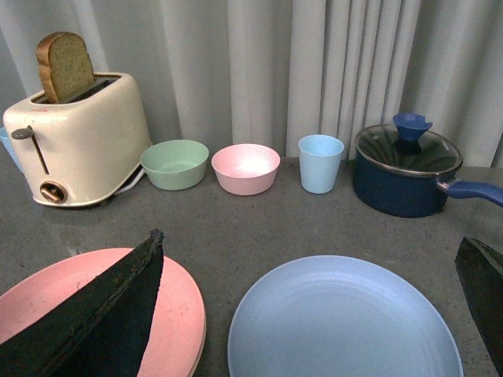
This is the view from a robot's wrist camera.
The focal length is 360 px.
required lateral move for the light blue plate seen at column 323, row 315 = right
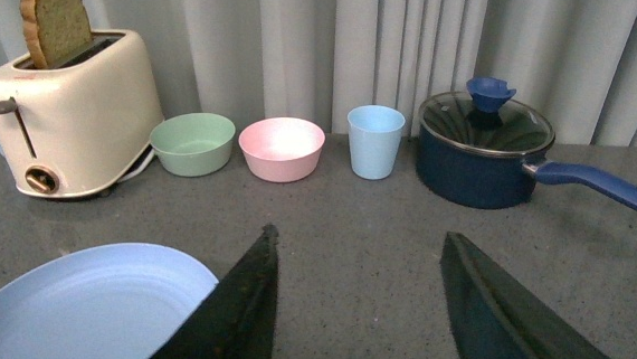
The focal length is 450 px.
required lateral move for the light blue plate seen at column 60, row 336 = left
